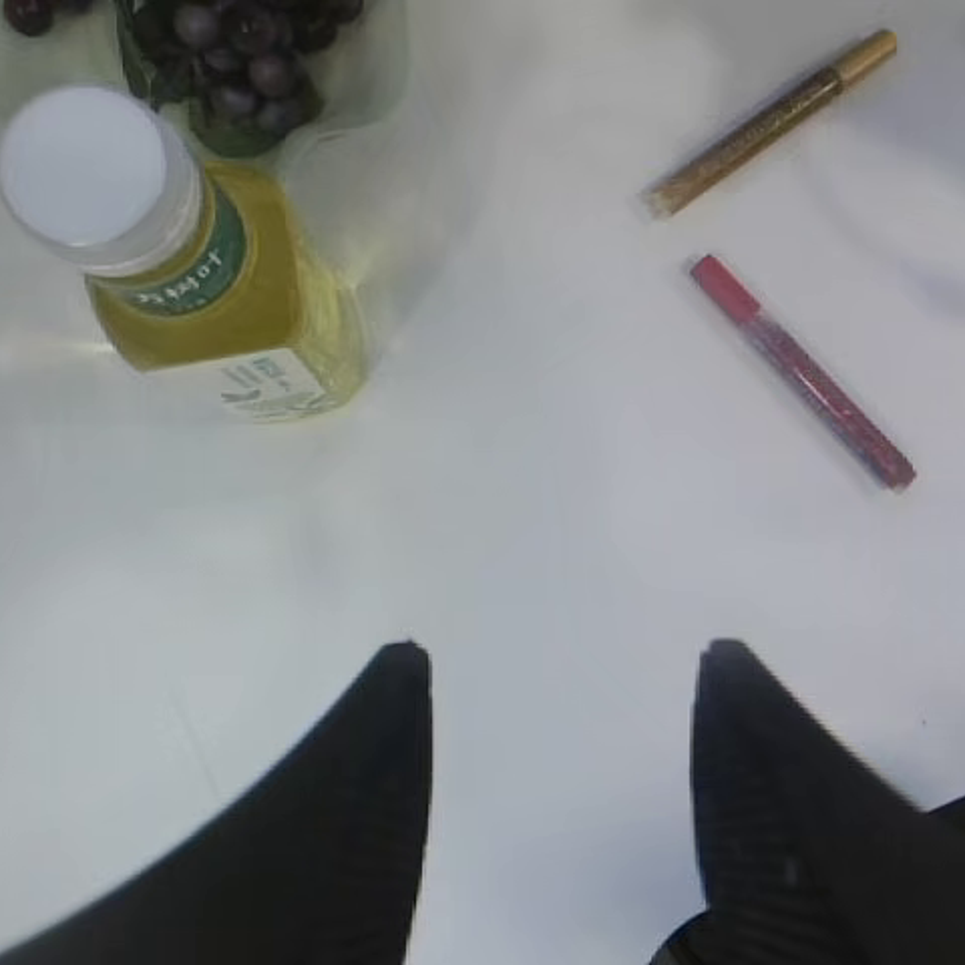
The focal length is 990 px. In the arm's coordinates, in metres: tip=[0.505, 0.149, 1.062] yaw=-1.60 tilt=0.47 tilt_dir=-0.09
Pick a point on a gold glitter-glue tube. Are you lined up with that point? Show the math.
Gold glitter-glue tube: pixel (831, 81)
Where the gripper would land: (530, 596)
Error right in the picture: about 0.128 m
Error up in the picture: about 0.224 m
Picture right, in the arm's axes = (cos(yaw), sin(yaw)) = (cos(-1.60), sin(-1.60)) = (-0.029, -1.000)
Picture up, in the arm's axes = (-sin(yaw), cos(yaw)) = (1.000, -0.029)
Move = error right * picture right + error up * picture up = 0.128 * (-0.029, -1.000) + 0.224 * (1.000, -0.029) = (0.220, -0.134) m
Goal = tip + move = (0.505, 0.149) + (0.220, -0.134) = (0.725, 0.015) m
Distance to move = sqrt(0.220^2 + (-0.134)^2) = 0.258 m
Lined up (within 0.02 m)? 0.258 >= 0.02, so no
